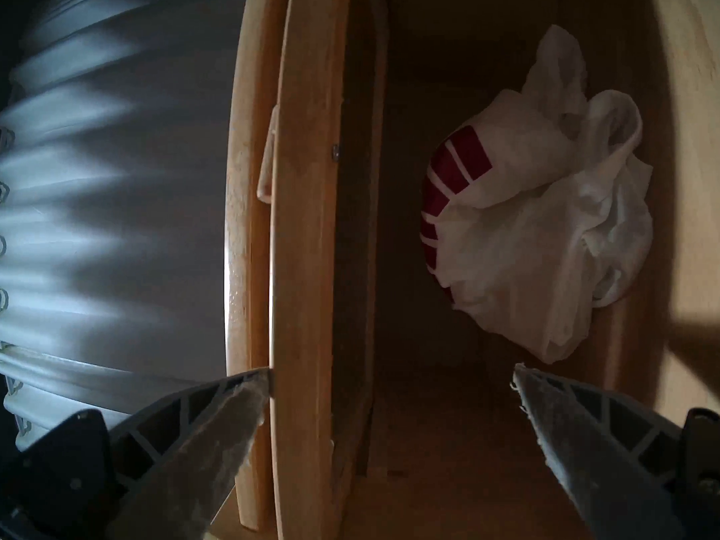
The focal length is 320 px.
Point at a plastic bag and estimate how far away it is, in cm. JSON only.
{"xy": [535, 231], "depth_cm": 19.5}
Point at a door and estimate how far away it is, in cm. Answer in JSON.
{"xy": [310, 278], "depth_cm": 11.3}
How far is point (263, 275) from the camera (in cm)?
14.5
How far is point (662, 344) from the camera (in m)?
0.135
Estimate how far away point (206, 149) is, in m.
0.910
